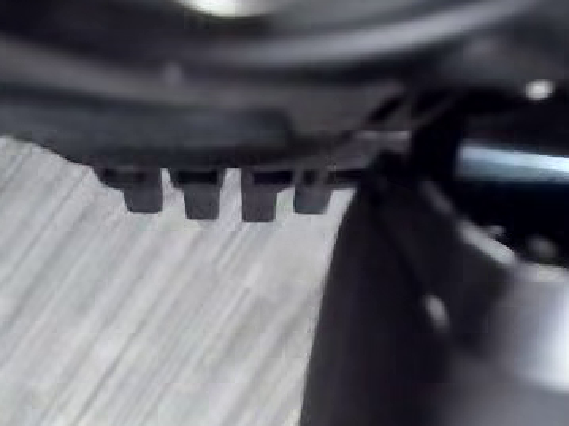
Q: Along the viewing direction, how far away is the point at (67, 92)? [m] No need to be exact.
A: It's 0.04m away.
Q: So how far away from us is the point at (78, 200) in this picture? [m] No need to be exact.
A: 0.61m, roughly.
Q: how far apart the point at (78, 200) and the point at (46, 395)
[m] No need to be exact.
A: Close to 0.30m.
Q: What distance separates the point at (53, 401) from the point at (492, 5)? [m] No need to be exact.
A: 0.78m or so.
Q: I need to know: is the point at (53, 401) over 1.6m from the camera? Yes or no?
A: No
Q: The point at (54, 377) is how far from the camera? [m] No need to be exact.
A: About 0.65m.
